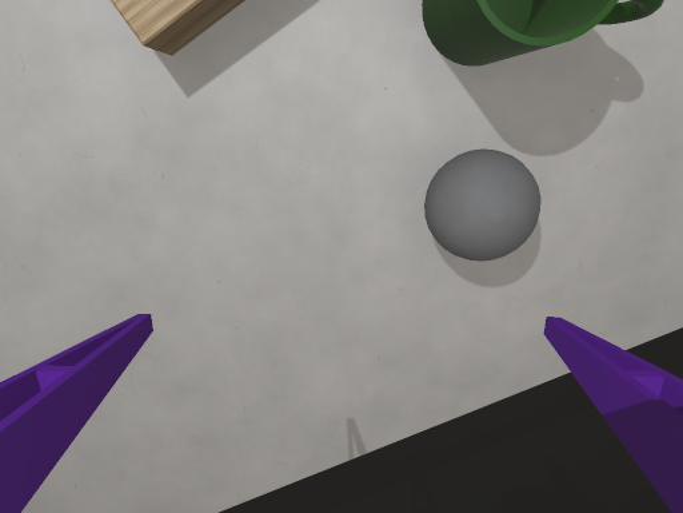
- Work out which of the point at (480, 40) and the point at (428, 10) is closer to the camera.
= point at (480, 40)
- Less than 200 cm between the lens and the point at (651, 342)? True or false?
= true
- Find the distance between the ball at (482, 205) and the camera. (in centimetres)
= 24
- Taking the point at (83, 230) as the reference, how far behind it is the point at (404, 450) in depth, in centimetres?
= 81
- Checking: how far is the point at (215, 481) from my camera right now, in centimetres?
= 37
- How far is the ball at (482, 205) located from the point at (404, 450), in centimetres?
= 101
